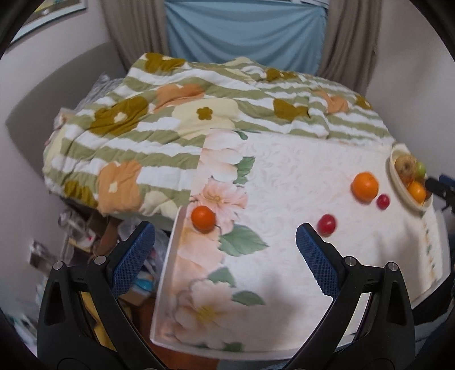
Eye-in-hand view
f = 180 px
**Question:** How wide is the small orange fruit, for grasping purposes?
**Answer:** 4.2 cm

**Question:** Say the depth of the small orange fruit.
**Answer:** 23.1 cm

